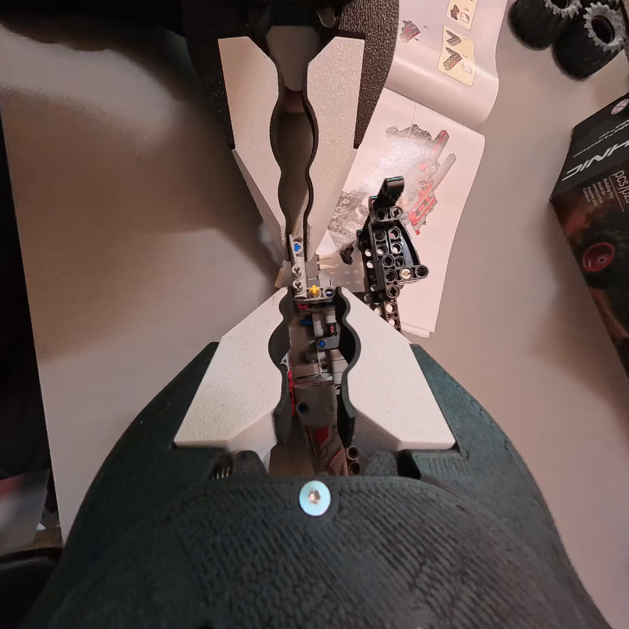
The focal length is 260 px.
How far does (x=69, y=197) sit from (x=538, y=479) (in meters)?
0.407

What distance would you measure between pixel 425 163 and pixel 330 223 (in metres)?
0.097

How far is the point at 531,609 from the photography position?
0.038 m

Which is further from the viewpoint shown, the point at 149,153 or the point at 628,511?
the point at 628,511

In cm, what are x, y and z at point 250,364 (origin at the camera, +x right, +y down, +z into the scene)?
(-2.0, 1.6, 8.4)

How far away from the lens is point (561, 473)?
222 mm

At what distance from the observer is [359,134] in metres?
0.131

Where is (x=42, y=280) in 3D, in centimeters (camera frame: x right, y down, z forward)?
(-17.0, -2.1, 16.5)

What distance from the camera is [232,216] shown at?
192mm

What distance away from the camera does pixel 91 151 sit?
178 mm

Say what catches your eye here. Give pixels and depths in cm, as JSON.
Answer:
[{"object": "open instruction booklet", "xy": [425, 211], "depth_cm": 22.1}, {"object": "dark set box", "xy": [599, 238], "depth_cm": 22.8}]

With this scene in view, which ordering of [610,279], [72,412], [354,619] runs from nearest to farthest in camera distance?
[354,619], [72,412], [610,279]

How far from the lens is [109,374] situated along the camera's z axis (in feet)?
0.547

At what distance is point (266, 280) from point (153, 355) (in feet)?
0.295

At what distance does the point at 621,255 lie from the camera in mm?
218

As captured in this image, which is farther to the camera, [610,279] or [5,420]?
[610,279]

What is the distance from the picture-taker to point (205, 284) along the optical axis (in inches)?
7.24

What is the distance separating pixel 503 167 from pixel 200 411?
0.314 meters
